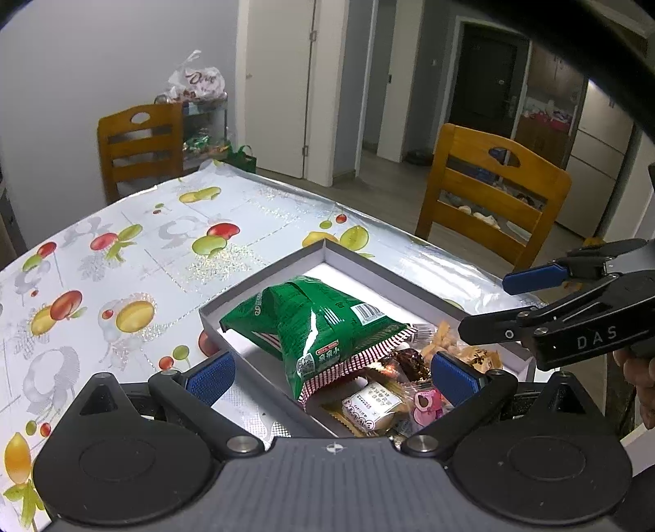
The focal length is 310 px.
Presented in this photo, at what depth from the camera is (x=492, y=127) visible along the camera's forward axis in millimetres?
3180

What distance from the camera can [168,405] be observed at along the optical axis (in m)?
0.07

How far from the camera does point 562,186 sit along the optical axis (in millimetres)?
623

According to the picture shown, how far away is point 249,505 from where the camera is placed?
4.0cm

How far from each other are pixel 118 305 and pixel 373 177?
9.477 ft

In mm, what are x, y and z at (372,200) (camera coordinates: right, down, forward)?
(325, -654, 2485)

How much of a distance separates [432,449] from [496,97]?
13.845ft

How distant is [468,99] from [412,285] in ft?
13.38

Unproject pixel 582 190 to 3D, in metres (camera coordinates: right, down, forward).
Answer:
(2.457, -0.872, 2.177)

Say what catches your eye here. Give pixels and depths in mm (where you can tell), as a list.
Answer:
- grey-rimmed white box [262,285]
- beige wrapped cake [374,407]: 219 mm
- pink sweet [425,403]: 219 mm
- green snack bag [311,323]: 206 mm

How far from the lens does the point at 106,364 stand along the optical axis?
0.848 ft

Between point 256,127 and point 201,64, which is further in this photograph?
point 256,127

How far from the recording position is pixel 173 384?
84 mm

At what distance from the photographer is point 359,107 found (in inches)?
95.25

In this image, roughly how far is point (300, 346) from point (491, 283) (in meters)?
0.30

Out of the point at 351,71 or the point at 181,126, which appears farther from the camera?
the point at 351,71

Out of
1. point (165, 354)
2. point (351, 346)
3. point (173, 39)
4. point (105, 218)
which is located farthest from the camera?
point (173, 39)

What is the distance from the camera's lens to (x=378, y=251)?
0.44 m
